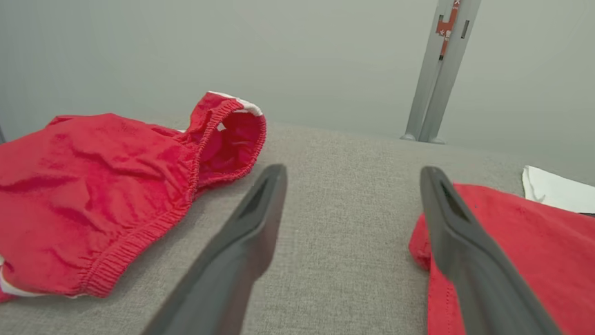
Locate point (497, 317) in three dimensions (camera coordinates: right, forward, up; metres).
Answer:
(0.038, 0.059, -0.028)

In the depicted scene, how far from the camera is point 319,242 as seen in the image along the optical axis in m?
0.266

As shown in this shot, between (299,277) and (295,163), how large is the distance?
149 millimetres

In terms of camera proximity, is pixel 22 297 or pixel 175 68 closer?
pixel 22 297

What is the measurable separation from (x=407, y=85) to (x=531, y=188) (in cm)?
40.4

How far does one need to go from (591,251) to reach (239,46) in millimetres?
664

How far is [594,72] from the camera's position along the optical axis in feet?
2.034

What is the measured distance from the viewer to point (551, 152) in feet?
2.360

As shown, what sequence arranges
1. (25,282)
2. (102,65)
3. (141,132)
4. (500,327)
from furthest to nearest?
(102,65), (141,132), (25,282), (500,327)

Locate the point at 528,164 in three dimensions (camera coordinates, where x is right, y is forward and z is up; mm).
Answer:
(307, 412, 4)

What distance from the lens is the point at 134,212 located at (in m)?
0.260

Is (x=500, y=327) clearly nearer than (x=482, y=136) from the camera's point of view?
Yes

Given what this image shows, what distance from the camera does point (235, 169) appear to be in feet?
1.048

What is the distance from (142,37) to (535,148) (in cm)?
89.8

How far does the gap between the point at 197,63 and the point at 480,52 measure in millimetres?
590

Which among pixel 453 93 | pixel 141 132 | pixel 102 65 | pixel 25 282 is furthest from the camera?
pixel 102 65

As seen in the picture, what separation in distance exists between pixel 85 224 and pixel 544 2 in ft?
2.568

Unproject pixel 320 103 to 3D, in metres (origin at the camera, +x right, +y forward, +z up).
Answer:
(0.052, 0.742, 0.142)

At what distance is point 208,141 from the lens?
30.8 centimetres

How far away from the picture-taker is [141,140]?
0.317 meters

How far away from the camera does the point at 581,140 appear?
0.697 m

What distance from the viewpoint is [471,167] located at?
0.387 m

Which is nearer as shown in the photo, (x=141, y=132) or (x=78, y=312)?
(x=78, y=312)
